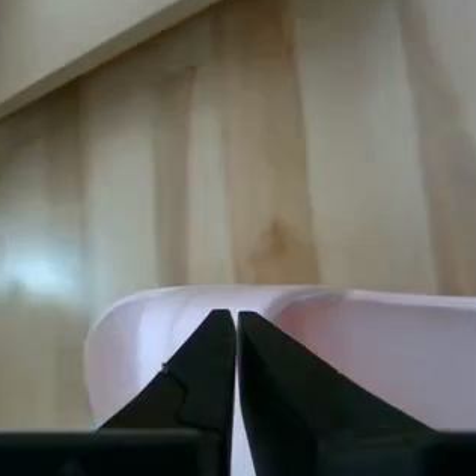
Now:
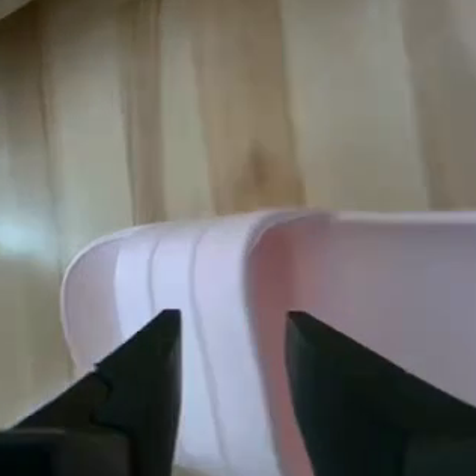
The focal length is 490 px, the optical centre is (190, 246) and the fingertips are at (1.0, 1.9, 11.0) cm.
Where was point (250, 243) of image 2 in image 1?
[271, 313]
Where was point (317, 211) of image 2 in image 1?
[332, 291]
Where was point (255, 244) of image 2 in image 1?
[275, 315]
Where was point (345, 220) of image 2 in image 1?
[358, 299]
